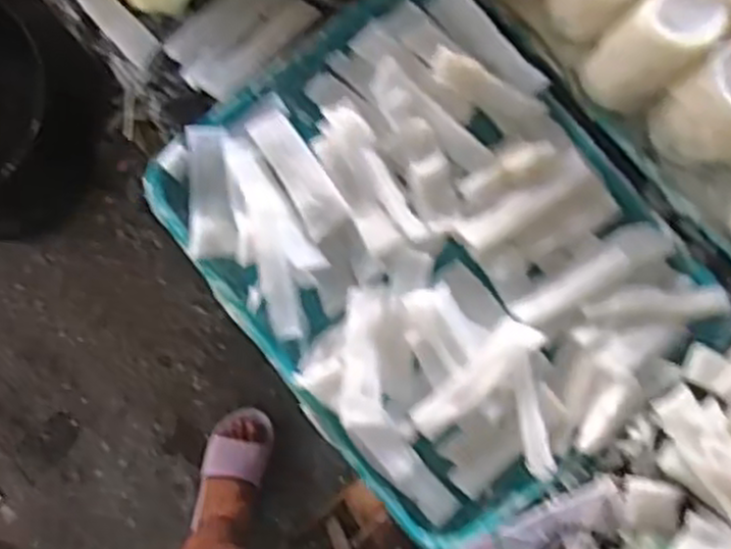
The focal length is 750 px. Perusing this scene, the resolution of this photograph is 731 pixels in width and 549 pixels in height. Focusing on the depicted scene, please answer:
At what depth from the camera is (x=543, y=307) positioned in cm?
68.4

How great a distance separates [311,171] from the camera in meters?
0.671

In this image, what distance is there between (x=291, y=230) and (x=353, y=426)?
0.584ft

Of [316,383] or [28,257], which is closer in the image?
[316,383]

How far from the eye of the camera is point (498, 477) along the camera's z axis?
660 mm

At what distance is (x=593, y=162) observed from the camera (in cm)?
71.2

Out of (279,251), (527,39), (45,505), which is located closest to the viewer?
(279,251)

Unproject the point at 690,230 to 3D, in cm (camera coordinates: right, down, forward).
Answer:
(26.9, -3.4, 70.4)

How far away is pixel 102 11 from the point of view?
69.0 centimetres

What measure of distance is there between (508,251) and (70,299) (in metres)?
0.875

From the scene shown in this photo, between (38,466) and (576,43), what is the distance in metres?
1.062

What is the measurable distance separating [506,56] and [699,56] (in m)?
0.154

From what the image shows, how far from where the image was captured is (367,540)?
1046 mm

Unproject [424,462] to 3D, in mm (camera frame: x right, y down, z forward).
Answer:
(48, 165, 657)

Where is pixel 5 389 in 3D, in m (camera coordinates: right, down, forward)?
(-0.643, 0.204, 1.236)

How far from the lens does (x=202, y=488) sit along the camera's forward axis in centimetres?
124.3

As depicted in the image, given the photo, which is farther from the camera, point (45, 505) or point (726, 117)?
point (45, 505)

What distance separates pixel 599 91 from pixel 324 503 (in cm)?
85.8

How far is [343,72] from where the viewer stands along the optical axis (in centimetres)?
71.0

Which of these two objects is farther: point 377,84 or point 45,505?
point 45,505

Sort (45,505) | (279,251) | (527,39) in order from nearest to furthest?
(279,251) → (527,39) → (45,505)

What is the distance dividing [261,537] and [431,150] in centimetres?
83.2

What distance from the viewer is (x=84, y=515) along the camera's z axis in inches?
47.92
